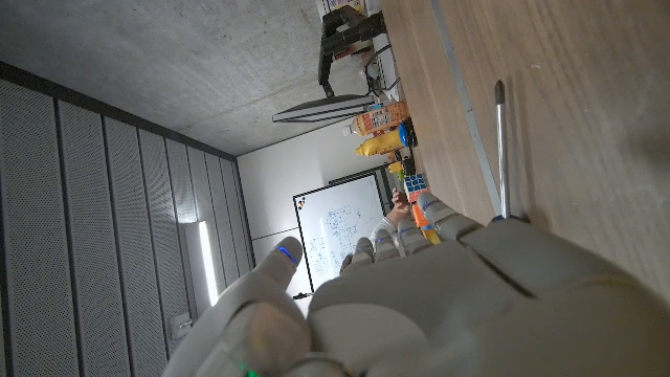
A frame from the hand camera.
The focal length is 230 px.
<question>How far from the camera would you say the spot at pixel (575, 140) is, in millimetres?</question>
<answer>133 mm</answer>
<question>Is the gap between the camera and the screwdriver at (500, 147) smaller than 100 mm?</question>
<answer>no</answer>
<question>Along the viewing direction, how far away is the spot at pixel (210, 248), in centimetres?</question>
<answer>191.7 cm</answer>
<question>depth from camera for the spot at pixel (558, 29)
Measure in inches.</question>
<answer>5.0 in</answer>
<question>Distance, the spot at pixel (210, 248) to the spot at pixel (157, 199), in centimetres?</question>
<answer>53.9 cm</answer>
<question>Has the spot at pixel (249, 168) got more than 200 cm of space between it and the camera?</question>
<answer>yes</answer>
